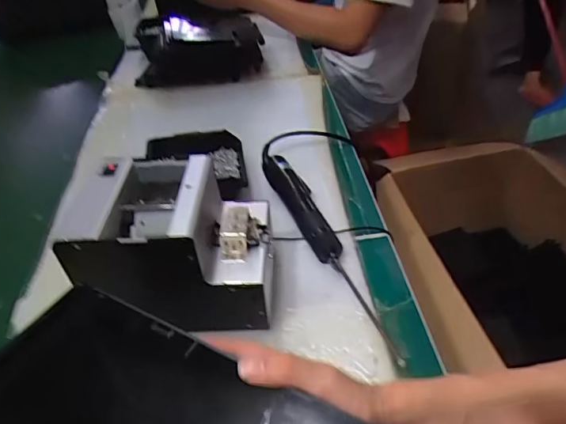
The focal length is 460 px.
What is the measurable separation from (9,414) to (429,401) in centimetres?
32.3

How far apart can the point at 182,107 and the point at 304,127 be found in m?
0.271

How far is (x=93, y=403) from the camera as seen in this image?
392mm

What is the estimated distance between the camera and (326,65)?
4.275 feet

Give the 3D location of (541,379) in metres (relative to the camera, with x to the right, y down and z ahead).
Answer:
(0.188, 0.122, 0.327)

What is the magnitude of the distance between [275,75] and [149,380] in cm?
68.6

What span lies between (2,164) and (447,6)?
141.0 centimetres

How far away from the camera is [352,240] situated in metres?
0.581

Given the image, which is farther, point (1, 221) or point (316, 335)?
point (1, 221)

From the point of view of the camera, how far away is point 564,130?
1640 mm

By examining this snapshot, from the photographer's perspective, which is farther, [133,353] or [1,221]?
[1,221]

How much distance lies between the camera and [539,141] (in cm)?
167.8

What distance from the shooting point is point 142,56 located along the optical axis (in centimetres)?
105.3

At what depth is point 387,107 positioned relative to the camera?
4.310ft

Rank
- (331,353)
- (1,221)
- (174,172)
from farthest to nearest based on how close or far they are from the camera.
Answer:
1. (1,221)
2. (174,172)
3. (331,353)

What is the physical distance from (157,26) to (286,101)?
0.369m

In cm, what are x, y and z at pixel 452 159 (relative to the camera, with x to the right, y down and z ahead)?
(45.4, -14.1, 121.0)

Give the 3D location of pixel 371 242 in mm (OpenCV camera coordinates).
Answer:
(114, 39, 582)

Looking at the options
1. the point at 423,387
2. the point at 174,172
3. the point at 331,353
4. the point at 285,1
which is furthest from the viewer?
the point at 285,1

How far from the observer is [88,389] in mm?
387

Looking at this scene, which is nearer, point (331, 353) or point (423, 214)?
point (331, 353)

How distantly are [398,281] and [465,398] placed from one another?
22.5cm

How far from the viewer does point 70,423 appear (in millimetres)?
389
